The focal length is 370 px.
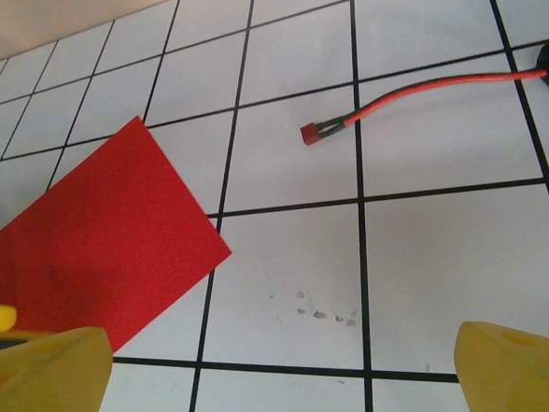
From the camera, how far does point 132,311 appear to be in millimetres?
256

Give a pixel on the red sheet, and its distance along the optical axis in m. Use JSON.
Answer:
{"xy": [95, 233], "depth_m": 0.304}

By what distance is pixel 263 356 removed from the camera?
209mm

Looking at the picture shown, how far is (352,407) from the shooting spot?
18.2 centimetres

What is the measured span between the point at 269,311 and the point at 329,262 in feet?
0.152

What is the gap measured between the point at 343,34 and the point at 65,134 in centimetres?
30.0

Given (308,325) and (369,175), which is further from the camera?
(369,175)

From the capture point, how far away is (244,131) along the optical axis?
29.7 centimetres

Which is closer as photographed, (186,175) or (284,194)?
(284,194)

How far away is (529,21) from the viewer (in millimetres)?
249

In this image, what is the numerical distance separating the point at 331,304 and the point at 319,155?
0.341 ft

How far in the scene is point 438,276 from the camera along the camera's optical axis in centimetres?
19.6

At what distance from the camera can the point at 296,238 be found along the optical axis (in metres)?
0.236

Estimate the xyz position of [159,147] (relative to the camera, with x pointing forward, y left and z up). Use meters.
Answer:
(0.326, 0.102, 0.052)

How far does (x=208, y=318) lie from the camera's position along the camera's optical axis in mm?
233

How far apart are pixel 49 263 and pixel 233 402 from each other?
205 mm

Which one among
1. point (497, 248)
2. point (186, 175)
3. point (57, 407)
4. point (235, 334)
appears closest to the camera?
point (57, 407)

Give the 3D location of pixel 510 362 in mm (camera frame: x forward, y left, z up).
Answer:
(72, -47, -31)
